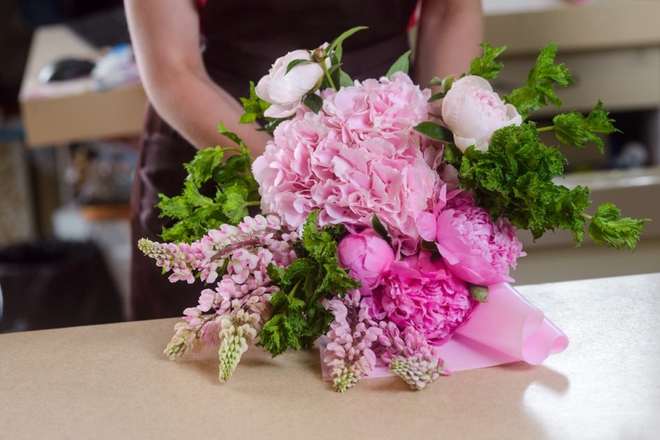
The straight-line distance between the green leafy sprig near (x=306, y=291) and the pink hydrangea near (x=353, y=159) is 13 centimeters.
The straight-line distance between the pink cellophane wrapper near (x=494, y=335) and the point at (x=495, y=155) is 18 centimeters.
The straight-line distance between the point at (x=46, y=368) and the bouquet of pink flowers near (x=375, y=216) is 37 centimeters.
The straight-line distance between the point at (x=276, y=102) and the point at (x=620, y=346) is 41 centimeters.
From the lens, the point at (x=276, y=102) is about 110 centimeters away.
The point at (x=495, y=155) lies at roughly 103 centimeters from the camera.
